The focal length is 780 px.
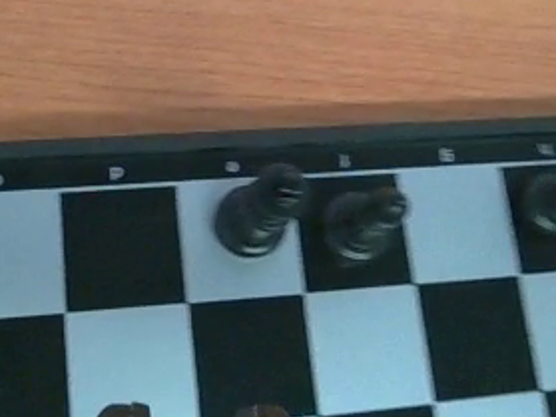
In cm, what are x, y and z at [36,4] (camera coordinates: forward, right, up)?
(22.8, -7.3, 6.2)

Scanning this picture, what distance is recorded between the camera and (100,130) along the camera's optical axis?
0.225 meters

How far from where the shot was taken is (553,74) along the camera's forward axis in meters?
0.267

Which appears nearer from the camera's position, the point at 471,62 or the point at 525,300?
the point at 525,300

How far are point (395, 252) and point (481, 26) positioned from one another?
0.299ft

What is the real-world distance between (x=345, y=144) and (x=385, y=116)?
0.030 meters

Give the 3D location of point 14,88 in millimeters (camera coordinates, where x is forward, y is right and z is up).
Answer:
(221, -77, 35)

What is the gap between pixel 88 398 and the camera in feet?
0.630

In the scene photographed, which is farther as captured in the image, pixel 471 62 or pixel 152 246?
pixel 471 62

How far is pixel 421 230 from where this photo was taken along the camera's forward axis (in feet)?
0.736

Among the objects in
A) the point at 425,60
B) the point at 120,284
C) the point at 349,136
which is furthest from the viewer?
the point at 425,60

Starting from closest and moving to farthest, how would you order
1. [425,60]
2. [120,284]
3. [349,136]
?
[120,284]
[349,136]
[425,60]

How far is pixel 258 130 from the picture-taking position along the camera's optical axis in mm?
221

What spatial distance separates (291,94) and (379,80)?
30 millimetres

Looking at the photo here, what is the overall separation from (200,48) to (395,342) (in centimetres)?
10.4

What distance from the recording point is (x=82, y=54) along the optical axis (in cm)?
22.9

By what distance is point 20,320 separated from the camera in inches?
7.56

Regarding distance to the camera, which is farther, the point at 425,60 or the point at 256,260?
the point at 425,60

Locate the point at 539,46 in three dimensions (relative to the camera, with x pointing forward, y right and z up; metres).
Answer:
(0.268, 0.086, 0.054)

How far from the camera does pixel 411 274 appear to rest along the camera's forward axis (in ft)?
0.724

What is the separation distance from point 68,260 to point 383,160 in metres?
0.092

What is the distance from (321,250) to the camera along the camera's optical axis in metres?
0.216

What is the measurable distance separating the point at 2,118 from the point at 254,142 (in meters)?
0.073
